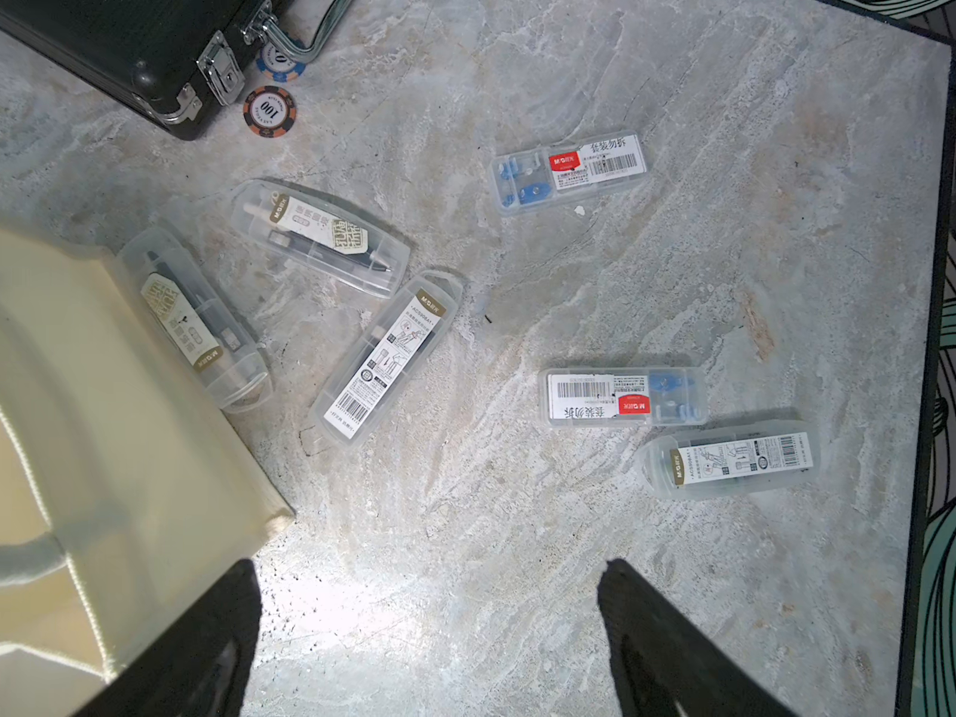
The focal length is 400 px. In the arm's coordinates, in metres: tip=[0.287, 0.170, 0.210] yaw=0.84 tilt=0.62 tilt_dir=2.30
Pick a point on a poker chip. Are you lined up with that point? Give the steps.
Poker chip: at (270, 108)
Spot straight below the gripper: (399, 472)
Error right in the picture ≈ -0.107 m
Error up in the picture ≈ 0.266 m
Picture right, in the arm's axes = (cos(yaw), sin(yaw)) = (cos(0.84), sin(0.84)) = (0.667, 0.745)
Picture up, in the arm's axes = (-sin(yaw), cos(yaw)) = (-0.745, 0.667)
Move = error right · picture right + error up · picture up = -0.107 · (0.667, 0.745) + 0.266 · (-0.745, 0.667) = (-0.270, 0.098) m
Goal = tip + move = (0.287, 0.170) + (-0.270, 0.098) = (0.017, 0.268) m
Length of the move = √((-0.270)² + 0.098²) = 0.287 m
Lined up (within 0.02 m)? 0.287 ≥ 0.02, so no
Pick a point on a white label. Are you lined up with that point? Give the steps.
White label: at (167, 302)
Spot straight below the gripper: (399, 472)
Error right in the picture ≈ -0.164 m
Error up in the picture ≈ 0.111 m
Picture right, in the arm's axes = (cos(yaw), sin(yaw)) = (cos(0.84), sin(0.84)) = (0.667, 0.745)
Picture up, in the arm's axes = (-sin(yaw), cos(yaw)) = (-0.745, 0.667)
Move = error right · picture right + error up · picture up = -0.164 · (0.667, 0.745) + 0.111 · (-0.745, 0.667) = (-0.192, -0.048) m
Goal = tip + move = (0.287, 0.170) + (-0.192, -0.048) = (0.095, 0.122) m
Length of the move = √((-0.192)² + (-0.048)²) = 0.198 m
Lined up (within 0.02 m)? 0.198 ≥ 0.02, so no
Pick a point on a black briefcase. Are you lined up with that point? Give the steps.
Black briefcase: at (163, 53)
Spot straight below the gripper: (399, 472)
Error right in the picture ≈ -0.155 m
Error up in the picture ≈ 0.249 m
Picture right, in the arm's axes = (cos(yaw), sin(yaw)) = (cos(0.84), sin(0.84)) = (0.667, 0.745)
Picture up, in the arm's axes = (-sin(yaw), cos(yaw)) = (-0.745, 0.667)
Move = error right · picture right + error up · picture up = -0.155 · (0.667, 0.745) + 0.249 · (-0.745, 0.667) = (-0.289, 0.051) m
Goal = tip + move = (0.287, 0.170) + (-0.289, 0.051) = (-0.002, 0.221) m
Length of the move = √((-0.289)² + 0.051²) = 0.293 m
Lined up (within 0.02 m)? 0.293 ≥ 0.02, so no
